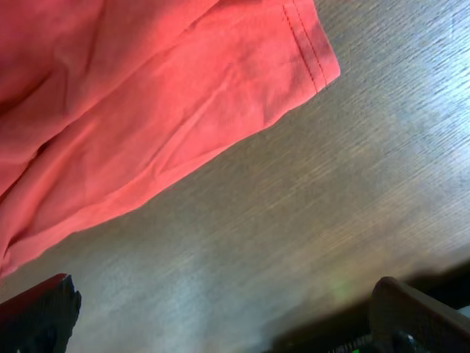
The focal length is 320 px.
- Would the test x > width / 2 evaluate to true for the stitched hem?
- yes
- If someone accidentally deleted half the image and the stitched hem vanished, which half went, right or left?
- right
